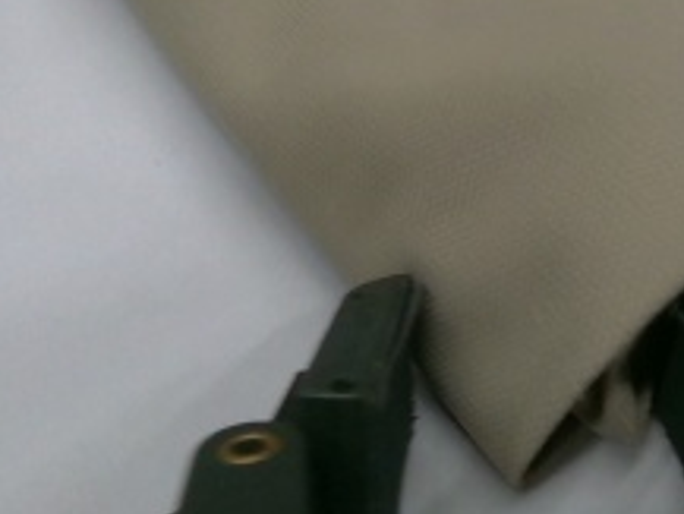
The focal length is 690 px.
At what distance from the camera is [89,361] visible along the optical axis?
0.122m

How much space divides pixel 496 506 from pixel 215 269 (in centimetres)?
6.5

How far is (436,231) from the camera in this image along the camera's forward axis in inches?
3.51

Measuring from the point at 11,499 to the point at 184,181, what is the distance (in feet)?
0.207

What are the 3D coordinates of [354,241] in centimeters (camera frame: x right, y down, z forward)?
(0.2, -0.2, 9.9)

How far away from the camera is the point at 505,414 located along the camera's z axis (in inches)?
3.14

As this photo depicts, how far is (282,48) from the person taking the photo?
0.109m

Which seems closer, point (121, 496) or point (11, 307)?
point (121, 496)

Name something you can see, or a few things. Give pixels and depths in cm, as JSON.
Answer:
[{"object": "cloth", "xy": [553, 89], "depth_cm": 8.5}]

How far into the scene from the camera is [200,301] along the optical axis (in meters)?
0.126

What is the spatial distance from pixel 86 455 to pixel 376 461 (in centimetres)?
6.1

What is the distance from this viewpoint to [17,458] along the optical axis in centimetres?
11.4

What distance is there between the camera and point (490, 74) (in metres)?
0.090

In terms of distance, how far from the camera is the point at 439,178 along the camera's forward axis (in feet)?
0.294

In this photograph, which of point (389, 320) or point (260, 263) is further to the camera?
point (260, 263)

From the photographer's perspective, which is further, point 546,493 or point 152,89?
point 152,89

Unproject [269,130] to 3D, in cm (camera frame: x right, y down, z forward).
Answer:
(-1.0, -1.9, 10.7)

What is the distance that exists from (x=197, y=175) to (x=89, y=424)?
52mm
